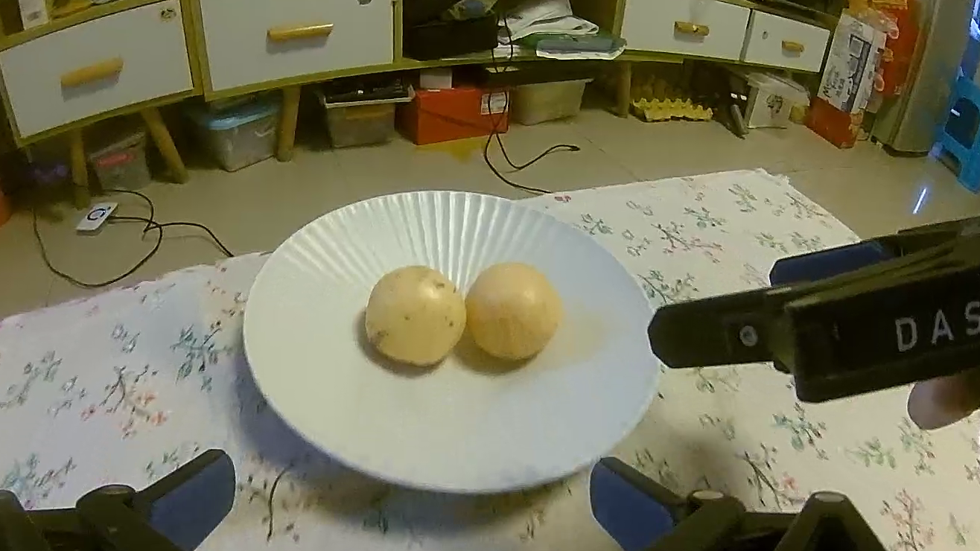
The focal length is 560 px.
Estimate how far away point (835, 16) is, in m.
1.18
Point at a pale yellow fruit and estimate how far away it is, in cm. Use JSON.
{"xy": [415, 320], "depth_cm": 27.2}
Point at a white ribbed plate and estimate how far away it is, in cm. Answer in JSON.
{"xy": [456, 427], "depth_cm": 25.8}
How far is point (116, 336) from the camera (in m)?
0.31
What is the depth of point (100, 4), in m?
0.76
